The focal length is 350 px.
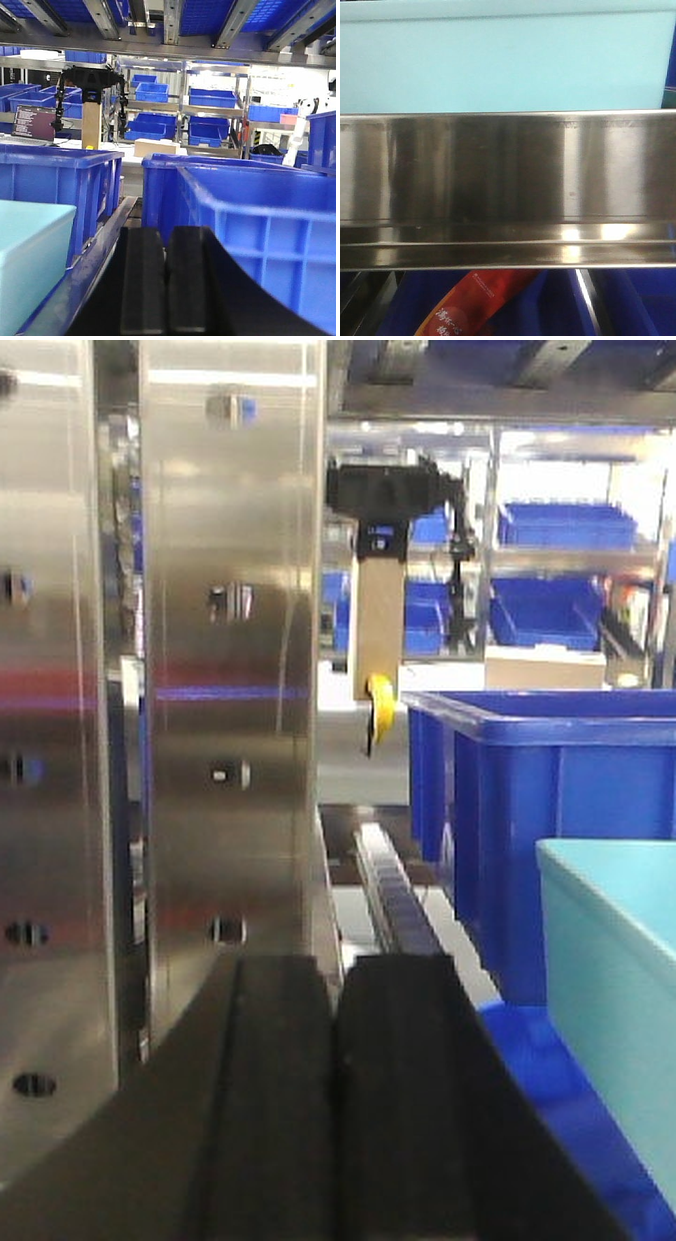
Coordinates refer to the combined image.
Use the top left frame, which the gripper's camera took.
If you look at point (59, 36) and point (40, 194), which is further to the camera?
point (59, 36)

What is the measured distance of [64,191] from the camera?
525 mm

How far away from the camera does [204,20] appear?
88.3 cm

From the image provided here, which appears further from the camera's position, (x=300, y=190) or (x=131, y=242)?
(x=300, y=190)

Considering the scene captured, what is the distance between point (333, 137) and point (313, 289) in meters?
0.622

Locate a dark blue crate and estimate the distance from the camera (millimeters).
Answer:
[288,244], 241 millimeters

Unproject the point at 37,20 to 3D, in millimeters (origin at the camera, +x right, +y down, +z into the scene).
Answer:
(-381, -431, 998)

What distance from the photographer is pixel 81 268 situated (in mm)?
488

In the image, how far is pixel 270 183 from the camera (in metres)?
0.648

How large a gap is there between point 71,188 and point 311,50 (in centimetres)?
83.6

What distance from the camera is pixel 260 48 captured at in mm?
1007

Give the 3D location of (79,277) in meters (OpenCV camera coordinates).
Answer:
(-0.115, 0.144, 0.459)

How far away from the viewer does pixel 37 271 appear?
1.246ft

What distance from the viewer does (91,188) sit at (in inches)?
24.24

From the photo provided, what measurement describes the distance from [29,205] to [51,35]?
688mm

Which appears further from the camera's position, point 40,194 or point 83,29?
point 83,29

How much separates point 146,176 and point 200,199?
1.351ft

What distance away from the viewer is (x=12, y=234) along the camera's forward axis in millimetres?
496
